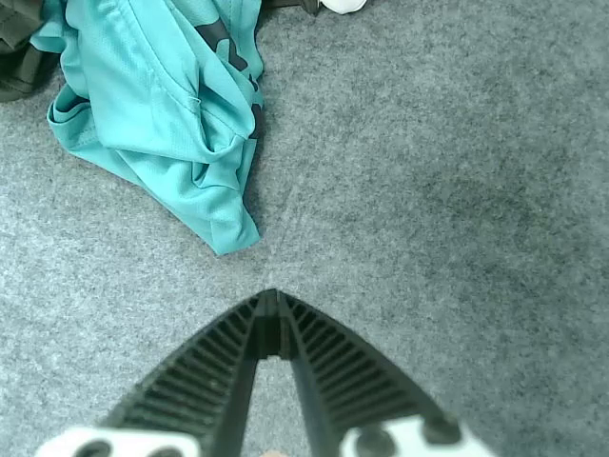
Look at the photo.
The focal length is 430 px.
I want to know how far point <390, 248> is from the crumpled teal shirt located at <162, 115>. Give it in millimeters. about 154 millimeters
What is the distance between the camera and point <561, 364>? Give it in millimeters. about 266 millimeters
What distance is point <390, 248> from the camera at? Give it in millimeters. about 268 millimeters
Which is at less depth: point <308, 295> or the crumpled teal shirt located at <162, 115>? the crumpled teal shirt located at <162, 115>
